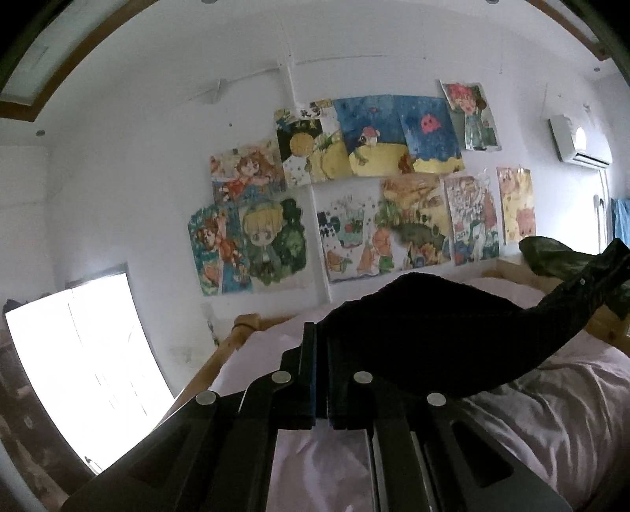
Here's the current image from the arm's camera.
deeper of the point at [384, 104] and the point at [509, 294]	the point at [384, 104]
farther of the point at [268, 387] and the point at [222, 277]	the point at [222, 277]
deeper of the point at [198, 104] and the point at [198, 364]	the point at [198, 364]
